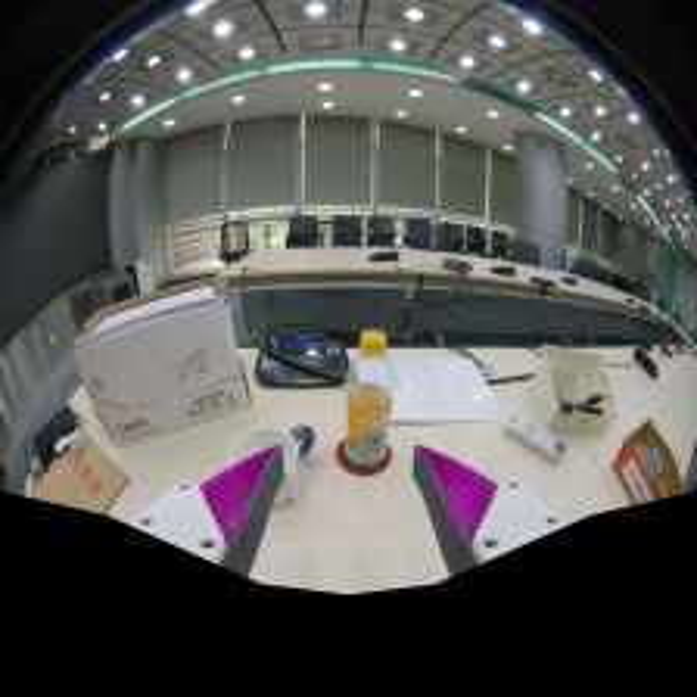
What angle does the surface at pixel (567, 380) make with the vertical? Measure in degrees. 3
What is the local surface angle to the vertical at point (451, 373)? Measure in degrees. 87
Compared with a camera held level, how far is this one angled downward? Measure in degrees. 29
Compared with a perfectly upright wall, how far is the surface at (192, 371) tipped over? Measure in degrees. 3
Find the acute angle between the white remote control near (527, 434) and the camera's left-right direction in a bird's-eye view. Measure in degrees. 53
